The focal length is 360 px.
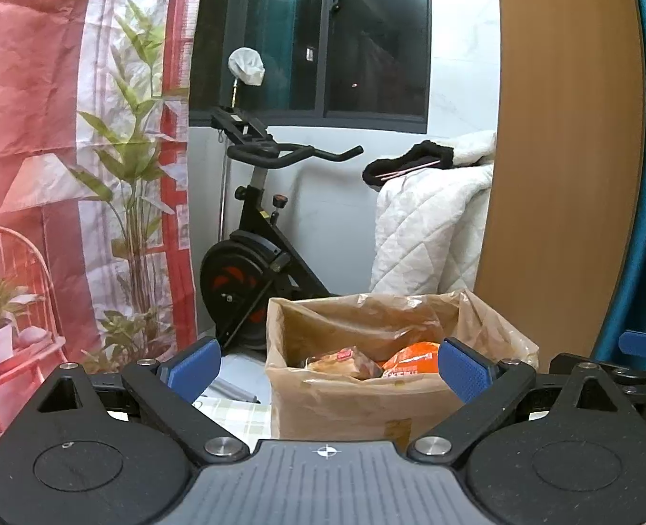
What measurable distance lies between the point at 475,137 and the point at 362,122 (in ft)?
2.09

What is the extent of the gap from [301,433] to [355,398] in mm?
70

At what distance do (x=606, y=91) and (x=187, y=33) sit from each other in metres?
1.12

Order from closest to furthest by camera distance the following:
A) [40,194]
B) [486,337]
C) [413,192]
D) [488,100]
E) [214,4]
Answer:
[486,337]
[40,194]
[413,192]
[488,100]
[214,4]

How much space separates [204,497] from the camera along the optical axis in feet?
0.15

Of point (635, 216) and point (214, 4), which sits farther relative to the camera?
point (214, 4)

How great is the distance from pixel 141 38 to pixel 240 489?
108.1 cm

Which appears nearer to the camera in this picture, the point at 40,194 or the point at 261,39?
the point at 40,194

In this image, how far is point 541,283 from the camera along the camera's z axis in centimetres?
61.6

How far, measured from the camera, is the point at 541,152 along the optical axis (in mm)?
550

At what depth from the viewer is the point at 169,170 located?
98.3cm

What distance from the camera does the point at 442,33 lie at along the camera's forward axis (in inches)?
41.32

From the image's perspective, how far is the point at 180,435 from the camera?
6.2cm

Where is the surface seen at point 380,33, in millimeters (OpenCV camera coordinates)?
(243, -993, 1294)

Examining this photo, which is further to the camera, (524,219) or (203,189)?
(203,189)

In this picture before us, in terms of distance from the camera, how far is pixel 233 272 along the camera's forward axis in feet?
4.55

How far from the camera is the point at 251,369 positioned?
1.45 meters

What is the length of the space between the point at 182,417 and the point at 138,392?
0.02 m

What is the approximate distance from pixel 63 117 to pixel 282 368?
80.0 cm

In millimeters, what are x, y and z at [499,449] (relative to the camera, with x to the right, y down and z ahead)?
(33, 35, 54)

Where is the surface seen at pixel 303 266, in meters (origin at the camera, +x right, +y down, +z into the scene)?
(-0.068, 0.015, 1.270)

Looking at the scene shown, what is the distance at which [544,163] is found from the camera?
21.77 inches

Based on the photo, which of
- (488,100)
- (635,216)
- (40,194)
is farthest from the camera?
(488,100)
